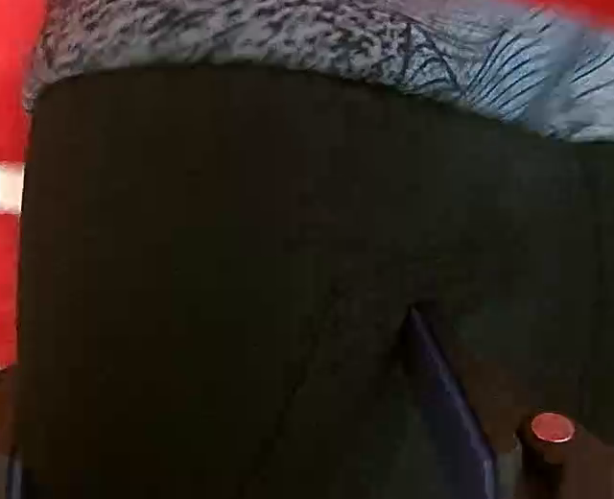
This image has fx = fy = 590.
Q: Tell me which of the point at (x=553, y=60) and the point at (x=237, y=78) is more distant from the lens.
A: the point at (x=553, y=60)
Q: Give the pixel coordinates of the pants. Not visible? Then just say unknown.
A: (x=349, y=250)
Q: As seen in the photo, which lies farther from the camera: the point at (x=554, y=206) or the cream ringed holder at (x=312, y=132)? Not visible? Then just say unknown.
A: unknown
